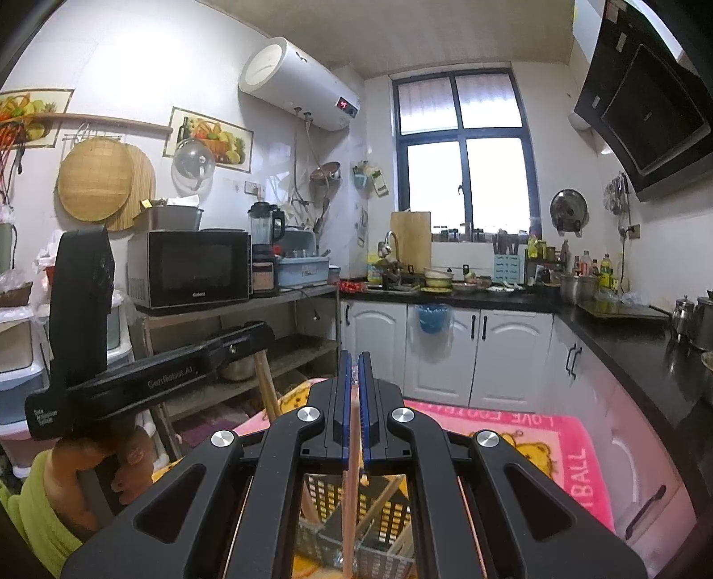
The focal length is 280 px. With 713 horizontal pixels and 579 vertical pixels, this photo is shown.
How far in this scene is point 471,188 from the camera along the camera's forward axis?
186.2cm

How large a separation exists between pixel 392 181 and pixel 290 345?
57.19 inches

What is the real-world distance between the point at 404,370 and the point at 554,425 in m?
1.116

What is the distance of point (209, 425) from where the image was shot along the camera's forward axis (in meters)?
0.869

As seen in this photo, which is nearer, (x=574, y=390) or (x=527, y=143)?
(x=574, y=390)

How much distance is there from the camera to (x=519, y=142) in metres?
1.624

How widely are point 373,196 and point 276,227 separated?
110.6cm

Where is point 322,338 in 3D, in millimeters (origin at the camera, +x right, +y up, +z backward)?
(-220, -318, -1768)

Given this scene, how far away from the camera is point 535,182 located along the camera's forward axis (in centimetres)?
158.6

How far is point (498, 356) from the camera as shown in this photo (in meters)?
1.284

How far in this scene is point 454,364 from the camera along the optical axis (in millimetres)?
1412

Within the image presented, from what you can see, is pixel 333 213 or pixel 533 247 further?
pixel 333 213

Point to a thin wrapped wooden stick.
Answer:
(351, 490)

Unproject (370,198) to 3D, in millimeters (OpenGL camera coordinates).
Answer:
(111, 733, -2138)

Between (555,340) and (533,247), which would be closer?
(555,340)

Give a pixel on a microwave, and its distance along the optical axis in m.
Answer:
(191,267), 0.821 m

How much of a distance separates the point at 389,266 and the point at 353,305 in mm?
406

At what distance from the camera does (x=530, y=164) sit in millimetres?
1584

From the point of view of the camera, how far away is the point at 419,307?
1.425m
